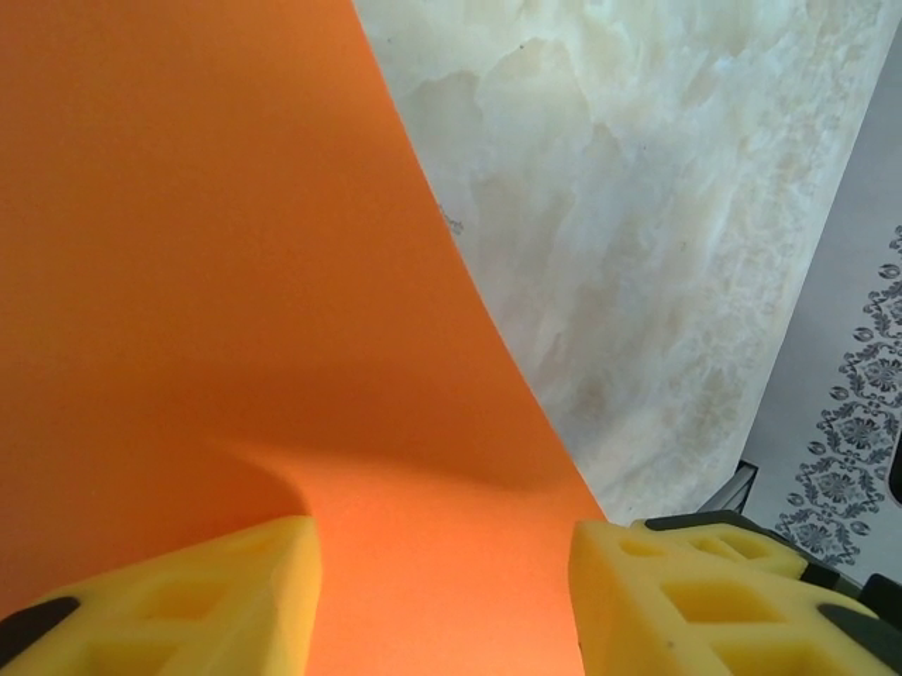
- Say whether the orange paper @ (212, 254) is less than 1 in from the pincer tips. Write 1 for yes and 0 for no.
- 0
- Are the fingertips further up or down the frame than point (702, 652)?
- up
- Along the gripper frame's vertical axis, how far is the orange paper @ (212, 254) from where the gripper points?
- up: 1.9 in
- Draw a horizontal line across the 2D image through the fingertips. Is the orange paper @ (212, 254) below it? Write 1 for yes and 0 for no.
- 0
